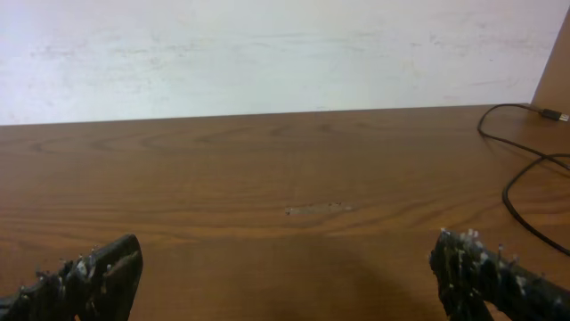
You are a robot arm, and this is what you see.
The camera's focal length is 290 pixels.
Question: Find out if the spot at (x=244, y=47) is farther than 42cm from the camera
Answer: Yes

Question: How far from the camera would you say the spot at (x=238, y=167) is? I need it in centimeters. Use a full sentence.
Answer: From where the picture was taken, the spot at (x=238, y=167) is about 44.7cm away.

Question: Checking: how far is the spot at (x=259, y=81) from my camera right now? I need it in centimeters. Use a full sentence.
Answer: The camera is separated from the spot at (x=259, y=81) by 58.2cm.

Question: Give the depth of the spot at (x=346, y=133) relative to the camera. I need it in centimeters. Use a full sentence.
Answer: The image puts the spot at (x=346, y=133) at a depth of 53.1cm.

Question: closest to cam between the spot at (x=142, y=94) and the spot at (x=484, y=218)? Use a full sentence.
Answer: Of the two, the spot at (x=142, y=94) and the spot at (x=484, y=218), the one nearest the camera is the spot at (x=484, y=218).

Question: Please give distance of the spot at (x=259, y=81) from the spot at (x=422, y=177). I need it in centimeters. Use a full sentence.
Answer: Measured in 3D, the distance from the spot at (x=259, y=81) to the spot at (x=422, y=177) is 35.1cm.

